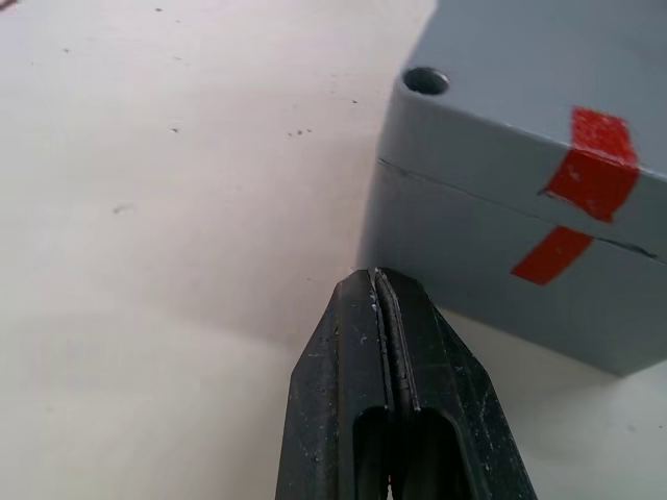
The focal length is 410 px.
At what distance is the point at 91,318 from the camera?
98mm

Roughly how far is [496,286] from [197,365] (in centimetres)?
6.8

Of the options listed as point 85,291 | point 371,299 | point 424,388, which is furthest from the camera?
point 85,291

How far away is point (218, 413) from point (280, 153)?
0.257 ft

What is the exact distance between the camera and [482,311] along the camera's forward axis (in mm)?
97

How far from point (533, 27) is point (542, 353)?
0.072m

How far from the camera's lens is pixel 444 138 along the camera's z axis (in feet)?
0.206

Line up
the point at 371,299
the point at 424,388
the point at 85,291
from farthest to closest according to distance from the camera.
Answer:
the point at 85,291
the point at 371,299
the point at 424,388

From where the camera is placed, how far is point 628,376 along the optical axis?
0.099m

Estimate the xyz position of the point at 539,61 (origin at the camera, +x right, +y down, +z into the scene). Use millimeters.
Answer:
(34, -31, 68)

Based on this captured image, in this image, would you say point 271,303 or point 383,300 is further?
point 271,303

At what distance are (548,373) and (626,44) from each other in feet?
0.233

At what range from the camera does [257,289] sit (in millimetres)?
105

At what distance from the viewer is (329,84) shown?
151mm

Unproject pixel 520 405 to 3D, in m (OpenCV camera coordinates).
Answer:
(0.042, 0.036, 0.093)

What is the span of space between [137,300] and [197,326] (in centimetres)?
1.7

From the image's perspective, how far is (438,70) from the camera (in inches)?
2.52

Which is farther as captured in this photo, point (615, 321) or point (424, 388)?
point (615, 321)

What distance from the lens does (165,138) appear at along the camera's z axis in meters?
0.131

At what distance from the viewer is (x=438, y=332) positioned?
0.227ft

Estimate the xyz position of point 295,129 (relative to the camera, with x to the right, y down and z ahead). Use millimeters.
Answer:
(-13, -40, 137)
